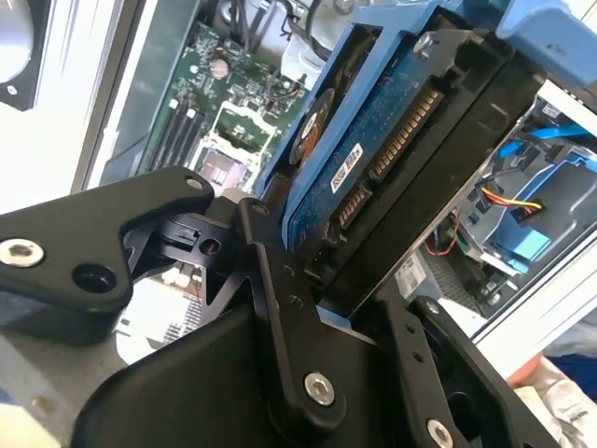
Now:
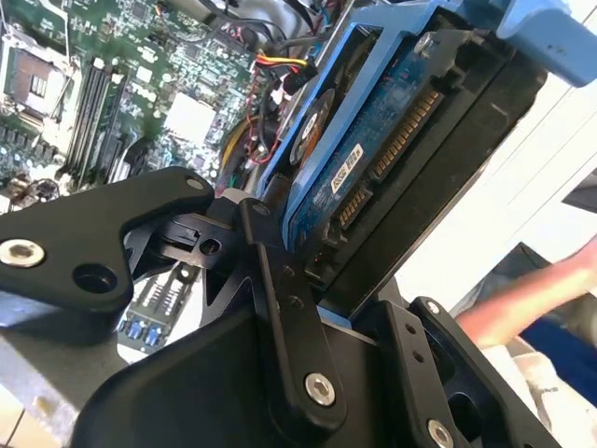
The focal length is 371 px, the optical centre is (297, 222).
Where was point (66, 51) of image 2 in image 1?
[249, 148]
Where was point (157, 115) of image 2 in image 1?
hidden
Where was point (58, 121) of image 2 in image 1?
hidden
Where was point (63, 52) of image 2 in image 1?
[247, 149]
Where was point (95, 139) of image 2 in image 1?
hidden
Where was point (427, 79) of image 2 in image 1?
on the gripper
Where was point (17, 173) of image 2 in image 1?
hidden
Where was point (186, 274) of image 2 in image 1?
hidden
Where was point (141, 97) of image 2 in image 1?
hidden
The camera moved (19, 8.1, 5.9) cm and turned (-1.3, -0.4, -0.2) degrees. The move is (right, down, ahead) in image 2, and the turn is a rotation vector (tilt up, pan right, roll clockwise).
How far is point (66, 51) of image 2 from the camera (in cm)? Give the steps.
Same point in image 1: (249, 148)
Lens distortion: small
Without the rotation = (249, 148) rotated by (1.3, 0.4, 0.2) degrees = (252, 139)
Shift in x = 252 - 66 = 186 px
Pixels from centre = 252 - 297 = -45 px
Depth = (focal length * move right - pixels from centre * move ahead) / shift = (371 * 19 - (-45) * 5.9) / 186 = (7049 - (-265.5)) / 186 = 7314.5 / 186 = 39.3 cm
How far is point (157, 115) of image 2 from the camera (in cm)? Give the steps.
Same point in image 1: hidden, so can't triangulate
Estimated depth ≈ 41.7 cm
